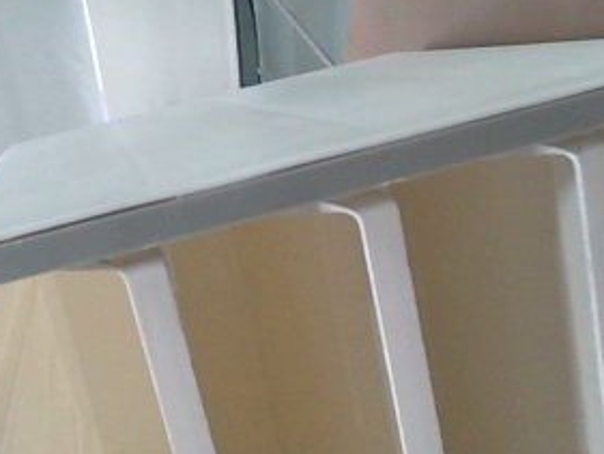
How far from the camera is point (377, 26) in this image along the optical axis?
653 mm

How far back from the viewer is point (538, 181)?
26.8 centimetres

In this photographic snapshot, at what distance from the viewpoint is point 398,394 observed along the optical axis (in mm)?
253

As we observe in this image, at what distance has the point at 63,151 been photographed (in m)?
0.401

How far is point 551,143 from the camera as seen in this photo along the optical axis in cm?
25.0

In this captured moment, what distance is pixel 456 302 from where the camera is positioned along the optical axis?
286mm

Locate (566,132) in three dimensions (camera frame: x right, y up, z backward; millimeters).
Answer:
(73, 26, -240)

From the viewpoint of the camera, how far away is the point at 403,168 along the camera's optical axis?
22.8 centimetres

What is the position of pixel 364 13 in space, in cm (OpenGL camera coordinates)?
(4.8, 17.0, -67.3)

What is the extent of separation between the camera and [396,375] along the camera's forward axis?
0.825 feet

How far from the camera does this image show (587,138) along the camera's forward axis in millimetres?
253

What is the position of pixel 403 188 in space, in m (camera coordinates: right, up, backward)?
(0.030, 0.012, -0.257)
